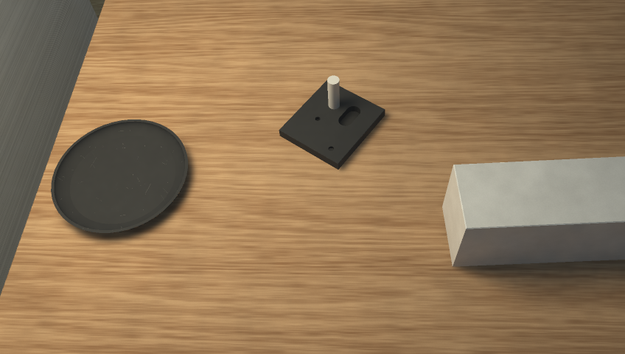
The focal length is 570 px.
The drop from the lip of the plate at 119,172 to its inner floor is 0.4 inches.
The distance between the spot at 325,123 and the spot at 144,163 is 8.7 inches.
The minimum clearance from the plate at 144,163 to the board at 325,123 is 4.4 inches.
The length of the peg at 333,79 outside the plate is 1.8 inches.
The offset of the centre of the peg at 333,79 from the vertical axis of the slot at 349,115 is 1.0 inches.
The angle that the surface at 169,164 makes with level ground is 0 degrees.
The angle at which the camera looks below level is 56 degrees.
